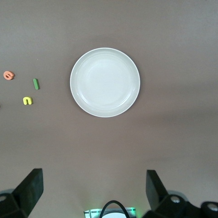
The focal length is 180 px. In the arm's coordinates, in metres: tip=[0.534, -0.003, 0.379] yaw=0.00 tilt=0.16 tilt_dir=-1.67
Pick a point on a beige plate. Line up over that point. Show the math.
Beige plate: pixel (105, 82)
Where the gripper would land: (105, 94)
Offset right in the picture ≈ 0.001 m
Offset up in the picture ≈ 0.036 m
Picture right, in the arm's axes = (cos(yaw), sin(yaw)) = (cos(0.00), sin(0.00)) = (1.000, 0.000)
Picture up, in the arm's axes = (-sin(yaw), cos(yaw)) = (0.000, 1.000)
Move = offset right × picture right + offset up × picture up = 0.001 × (1.000, 0.000) + 0.036 × (0.000, 1.000) = (0.001, 0.036) m
Target = tip + move = (0.534, -0.003) + (0.001, 0.036) = (0.535, 0.033) m
Distance to move = √(0.001² + 0.036²) = 0.036 m
Lined up to begin with (within 0.02 m)? 0.036 ≥ 0.02, so no
